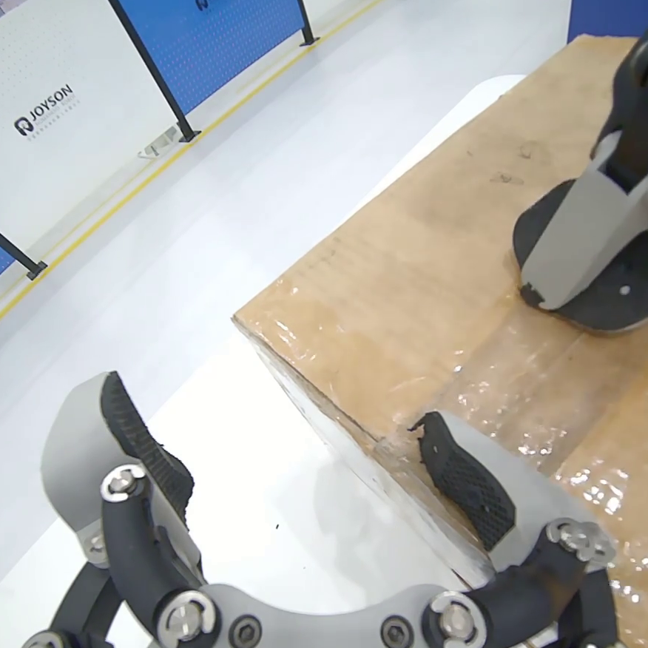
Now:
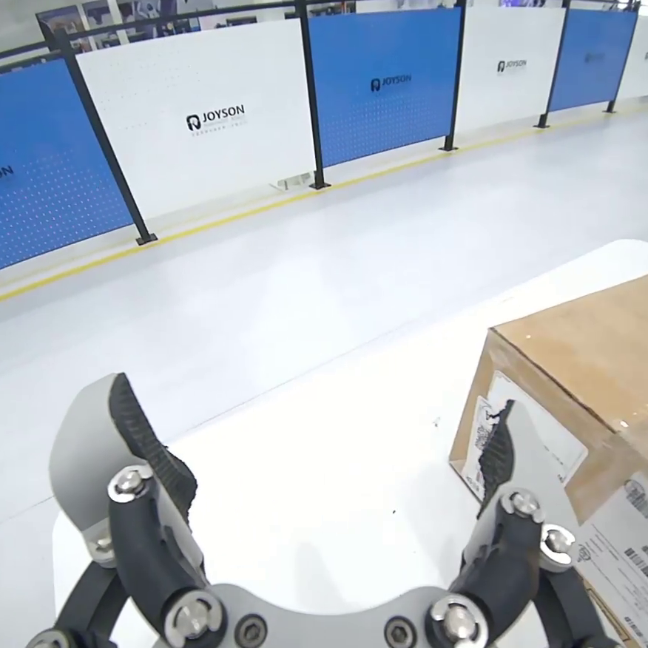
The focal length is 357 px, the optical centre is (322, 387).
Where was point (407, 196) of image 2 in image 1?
[284, 111]
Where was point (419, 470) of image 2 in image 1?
[301, 464]
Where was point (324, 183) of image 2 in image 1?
[193, 132]
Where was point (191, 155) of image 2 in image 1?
[38, 162]
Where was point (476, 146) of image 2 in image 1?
[339, 28]
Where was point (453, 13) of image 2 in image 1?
out of view
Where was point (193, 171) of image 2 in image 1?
[49, 178]
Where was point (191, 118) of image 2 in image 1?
[19, 123]
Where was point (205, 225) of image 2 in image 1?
[90, 230]
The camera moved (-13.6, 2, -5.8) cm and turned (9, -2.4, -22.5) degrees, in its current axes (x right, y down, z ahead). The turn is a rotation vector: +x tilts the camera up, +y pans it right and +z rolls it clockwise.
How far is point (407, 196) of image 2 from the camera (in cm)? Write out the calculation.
In image 1: (284, 111)
Lens distortion: too large to triangulate
Depth by eye ~ 254.4 cm
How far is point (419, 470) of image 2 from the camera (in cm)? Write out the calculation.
In image 1: (301, 464)
Lens distortion: small
Without the rotation = (301, 464) rotated by (-9, 2.4, 22.5) degrees = (275, 512)
Shift in x = 275 - 419 = -144 px
Pixels from centre = 275 - 322 = -47 px
Depth = (focal length * move right - pixels from centre * move ahead) / shift = (357 * (-13.6) - (-47) * (-5.8)) / (-144) = (-4855.2 - 272.6) / (-144) = -5127.8 / (-144) = 35.6 cm
